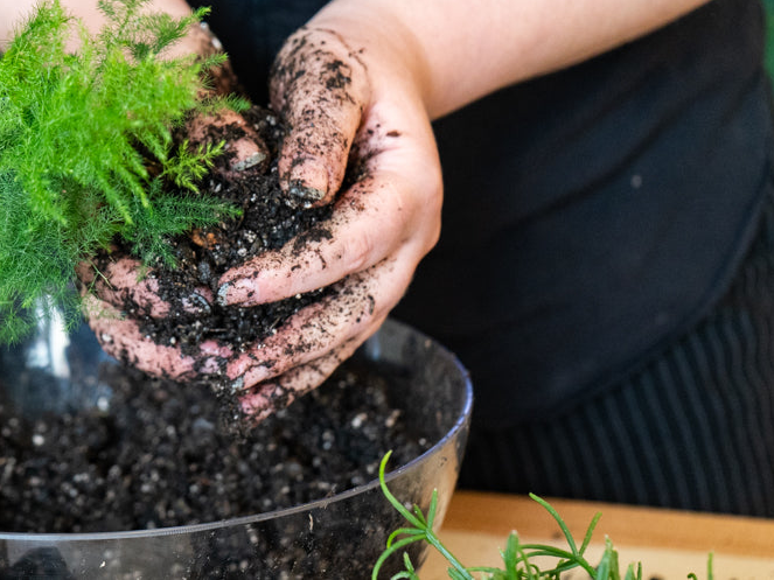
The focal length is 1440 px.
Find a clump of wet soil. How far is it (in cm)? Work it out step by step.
Location: (232, 251)
Endpoints: (186, 351), (284, 127)
Span in pixels = √((284 − 186)² + (351 − 127)²) = 244 px
Real span ≈ 8.9 cm
Distance = focal length × real span ÷ span in pixels = 1440 × 8.9 ÷ 244 = 52.5 cm
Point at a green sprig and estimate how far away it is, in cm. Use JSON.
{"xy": [19, 105], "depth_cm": 49.4}
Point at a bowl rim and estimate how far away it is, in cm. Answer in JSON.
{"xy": [68, 537], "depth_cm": 46.3}
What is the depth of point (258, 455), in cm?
58.0
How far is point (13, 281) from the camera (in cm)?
51.3
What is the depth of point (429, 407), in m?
0.590
